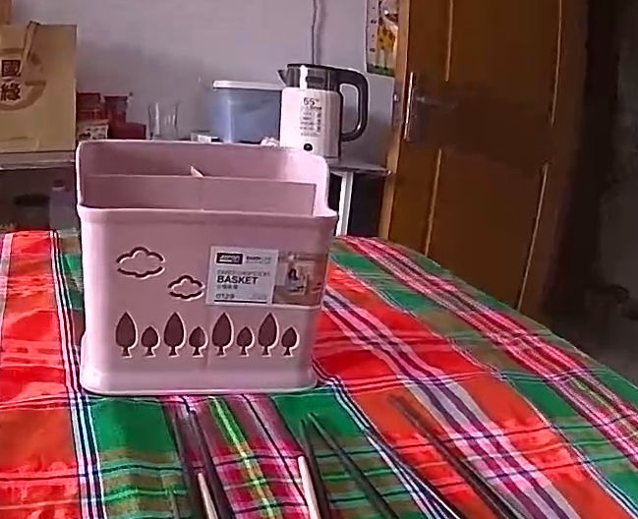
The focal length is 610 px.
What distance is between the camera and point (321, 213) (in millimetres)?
378

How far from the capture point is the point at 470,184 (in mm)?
1701

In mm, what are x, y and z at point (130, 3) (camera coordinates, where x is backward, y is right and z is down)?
(-1557, -465, -750)

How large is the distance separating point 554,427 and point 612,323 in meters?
3.406

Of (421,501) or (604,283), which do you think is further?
(604,283)

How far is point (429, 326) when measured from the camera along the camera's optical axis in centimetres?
52.1

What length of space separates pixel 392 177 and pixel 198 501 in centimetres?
136.1

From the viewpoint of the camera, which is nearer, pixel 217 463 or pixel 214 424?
pixel 217 463

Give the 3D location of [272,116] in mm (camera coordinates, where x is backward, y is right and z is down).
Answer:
(-1577, -103, -379)

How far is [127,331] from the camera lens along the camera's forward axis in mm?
328

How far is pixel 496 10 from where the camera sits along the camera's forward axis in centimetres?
159.5

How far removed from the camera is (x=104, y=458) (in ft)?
0.862

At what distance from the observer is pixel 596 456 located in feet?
1.167

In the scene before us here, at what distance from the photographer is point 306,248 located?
347 millimetres

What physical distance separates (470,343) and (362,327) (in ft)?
0.307

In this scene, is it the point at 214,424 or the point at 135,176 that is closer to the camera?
the point at 214,424

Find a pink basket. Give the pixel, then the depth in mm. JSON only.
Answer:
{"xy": [206, 280], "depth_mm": 333}

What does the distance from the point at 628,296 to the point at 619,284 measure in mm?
114
